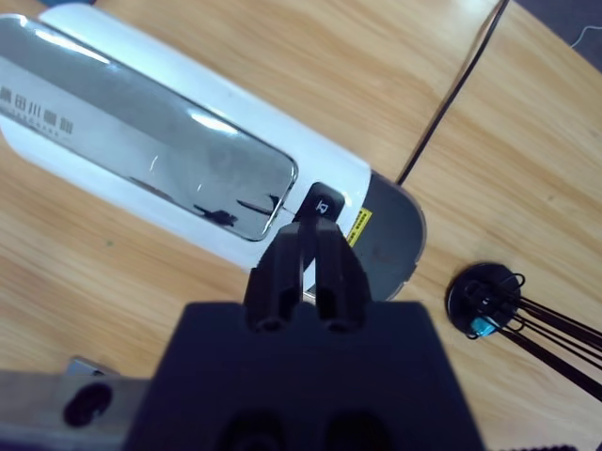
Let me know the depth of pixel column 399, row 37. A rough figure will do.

13 in

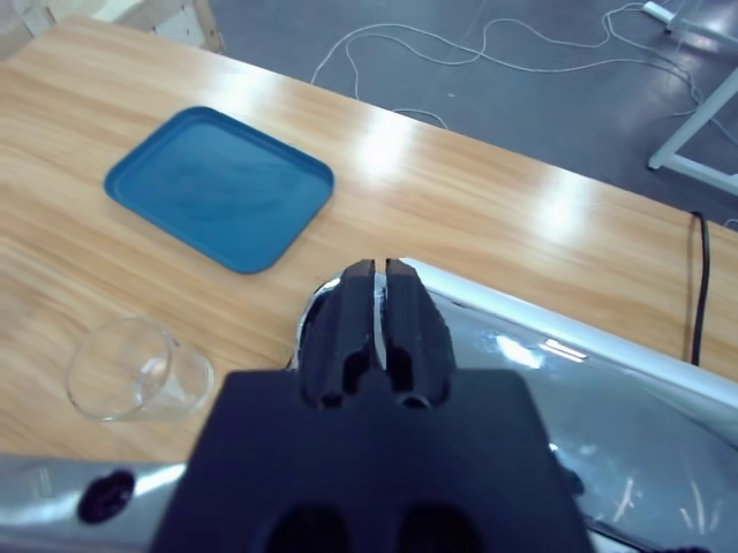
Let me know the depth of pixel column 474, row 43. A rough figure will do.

68 in

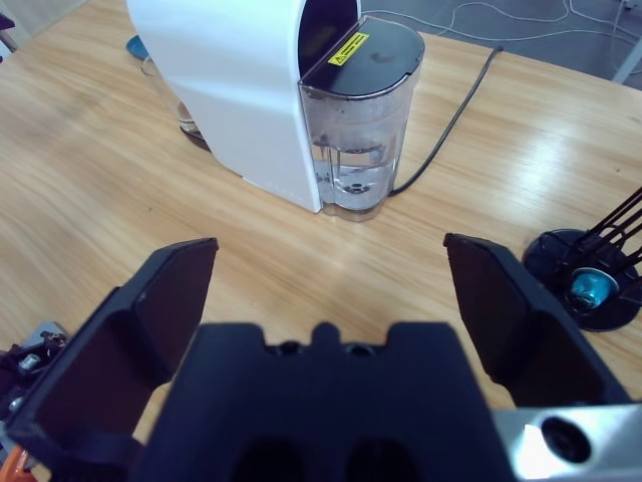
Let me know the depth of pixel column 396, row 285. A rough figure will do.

13 in

